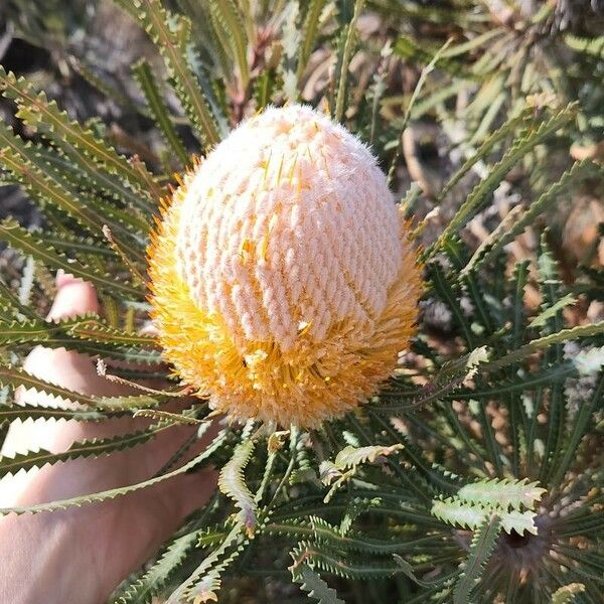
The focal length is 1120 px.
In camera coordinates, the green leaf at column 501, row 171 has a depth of 16 inches.
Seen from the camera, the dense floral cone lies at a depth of 14 inches.
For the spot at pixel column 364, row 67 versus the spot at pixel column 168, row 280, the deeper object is the spot at pixel column 364, row 67.
